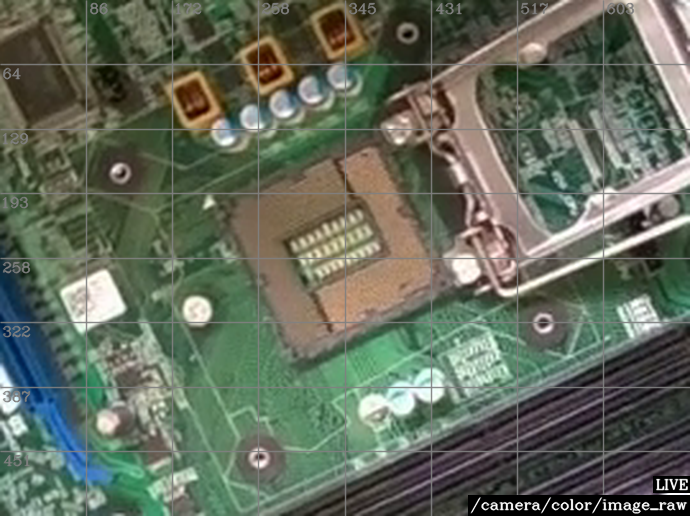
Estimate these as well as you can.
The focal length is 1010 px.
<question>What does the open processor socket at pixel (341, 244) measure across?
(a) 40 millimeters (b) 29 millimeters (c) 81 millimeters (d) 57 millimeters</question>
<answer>(a)</answer>
